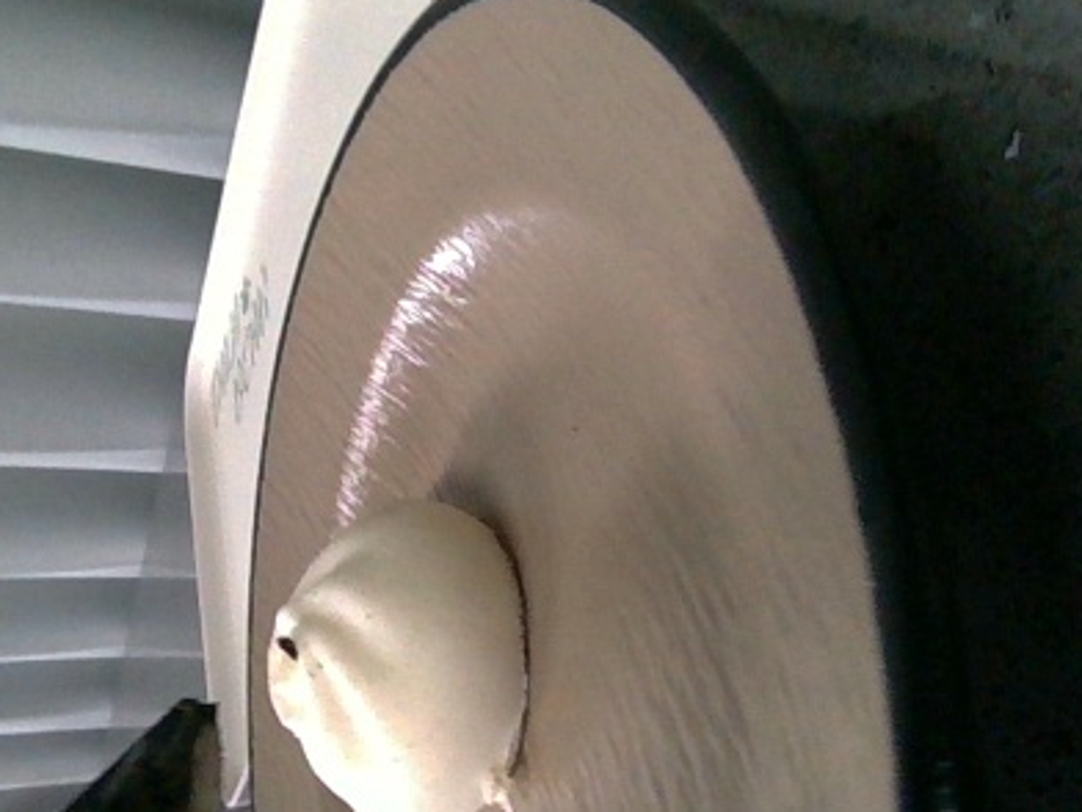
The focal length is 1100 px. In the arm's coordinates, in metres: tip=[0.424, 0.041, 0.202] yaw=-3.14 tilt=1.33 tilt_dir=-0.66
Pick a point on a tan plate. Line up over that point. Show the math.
Tan plate: pixel (553, 327)
Going straight down, the gripper lands at: (1020, 721)
Error right in the picture: about -0.051 m
Error up in the picture: about 0.053 m
Picture right, in the arm's axes = (cos(yaw), sin(yaw)) = (cos(-3.14), sin(-3.14)) = (-1.000, -0.002)
Picture up, in the arm's axes = (-sin(yaw), cos(yaw)) = (0.002, -1.000)
Move = error right * picture right + error up * picture up = -0.051 * (-1.000, -0.002) + 0.053 * (0.002, -1.000) = (0.051, -0.053) m
New position = tip + move = (0.424, 0.041) + (0.051, -0.053) = (0.475, -0.012) m
Distance to move = sqrt(0.051^2 + (-0.053)^2) = 0.074 m
Lined up before moving (within 0.02 m)? 0.074 >= 0.02, so no
